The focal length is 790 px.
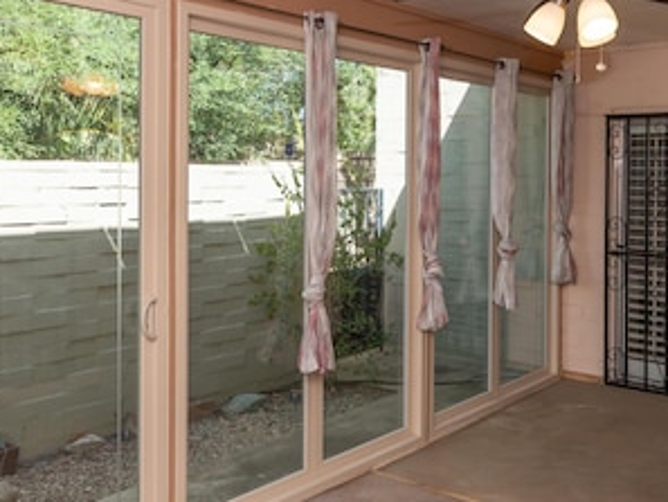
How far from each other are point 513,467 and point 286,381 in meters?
1.38

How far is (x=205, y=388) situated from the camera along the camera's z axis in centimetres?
346

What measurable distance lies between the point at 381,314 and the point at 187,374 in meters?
1.42

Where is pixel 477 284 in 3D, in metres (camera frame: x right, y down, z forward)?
(0.94, 0.22, 5.13)

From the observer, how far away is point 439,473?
13.6 feet

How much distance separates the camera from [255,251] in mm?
3650

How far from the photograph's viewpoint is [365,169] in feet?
14.1

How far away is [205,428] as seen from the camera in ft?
11.4

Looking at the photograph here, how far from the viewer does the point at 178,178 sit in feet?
10.4

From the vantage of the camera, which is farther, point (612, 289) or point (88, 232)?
point (612, 289)

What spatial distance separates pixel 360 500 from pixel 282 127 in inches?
72.0

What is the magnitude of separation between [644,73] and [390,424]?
3.13 metres

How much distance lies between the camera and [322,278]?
12.1ft

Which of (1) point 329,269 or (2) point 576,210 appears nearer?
(1) point 329,269

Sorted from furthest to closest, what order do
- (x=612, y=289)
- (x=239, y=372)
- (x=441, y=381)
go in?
(x=612, y=289) > (x=441, y=381) > (x=239, y=372)

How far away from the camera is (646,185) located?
5.63 m

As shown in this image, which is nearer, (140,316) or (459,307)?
(140,316)

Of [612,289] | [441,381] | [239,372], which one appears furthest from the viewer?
[612,289]

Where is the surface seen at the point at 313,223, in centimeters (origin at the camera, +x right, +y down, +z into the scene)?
(-9, -12, 367)

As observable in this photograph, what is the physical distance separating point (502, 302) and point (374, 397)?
3.80ft

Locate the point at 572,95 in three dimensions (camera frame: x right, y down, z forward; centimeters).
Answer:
(174, -113, 576)

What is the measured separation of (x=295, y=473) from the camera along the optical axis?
3.82 metres

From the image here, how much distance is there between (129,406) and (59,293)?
546 mm
